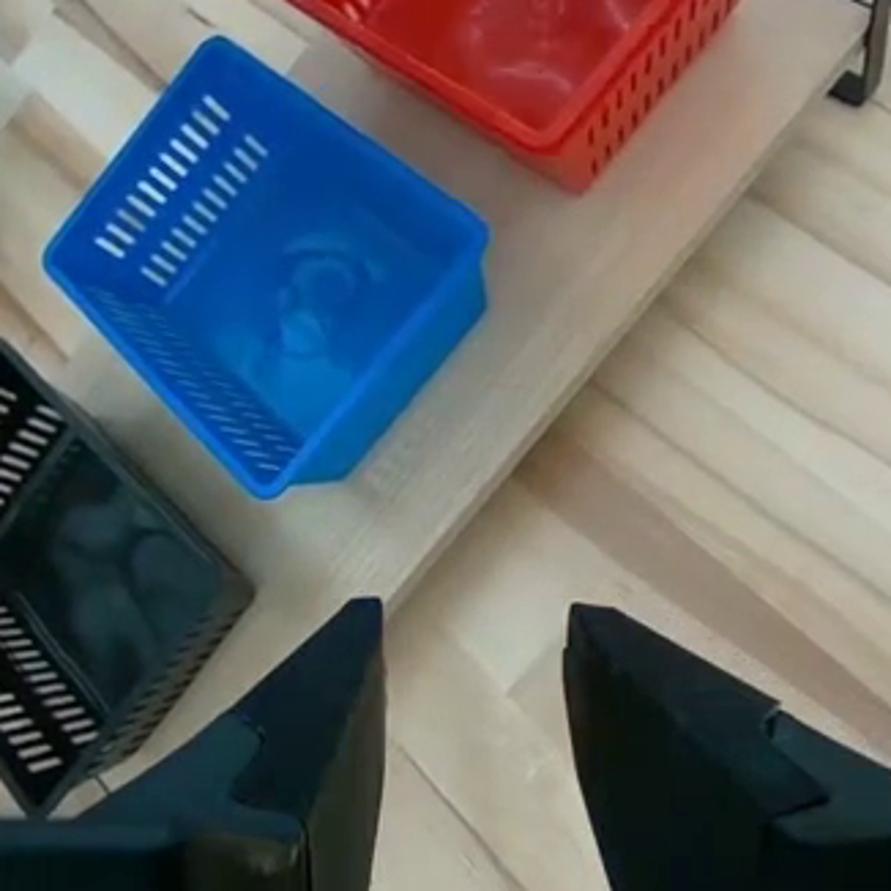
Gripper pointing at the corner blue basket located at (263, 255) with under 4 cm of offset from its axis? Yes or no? No.
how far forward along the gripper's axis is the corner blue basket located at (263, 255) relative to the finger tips 291 mm.
